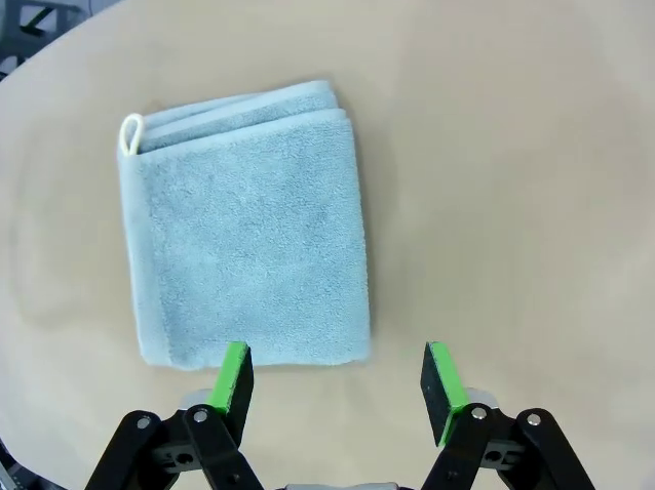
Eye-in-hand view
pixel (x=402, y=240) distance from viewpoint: 23.7 cm
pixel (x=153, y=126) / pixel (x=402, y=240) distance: 20.0 cm
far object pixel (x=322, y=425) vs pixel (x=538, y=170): pixel (x=322, y=425)
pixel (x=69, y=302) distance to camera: 30.7 cm
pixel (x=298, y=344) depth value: 26.3 cm
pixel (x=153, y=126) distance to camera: 25.0 cm
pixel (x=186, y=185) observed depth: 25.3 cm
